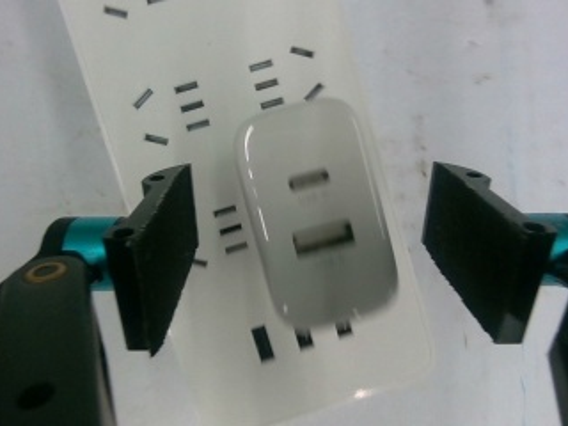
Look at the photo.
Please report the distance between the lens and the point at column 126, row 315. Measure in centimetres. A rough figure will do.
7 cm
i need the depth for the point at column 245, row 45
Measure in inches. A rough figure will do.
5 in
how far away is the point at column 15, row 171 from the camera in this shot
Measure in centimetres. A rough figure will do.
15 cm
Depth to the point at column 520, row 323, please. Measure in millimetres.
78 mm
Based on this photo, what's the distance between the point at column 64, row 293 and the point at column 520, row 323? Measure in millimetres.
87 mm
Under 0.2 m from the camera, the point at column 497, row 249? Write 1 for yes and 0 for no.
1
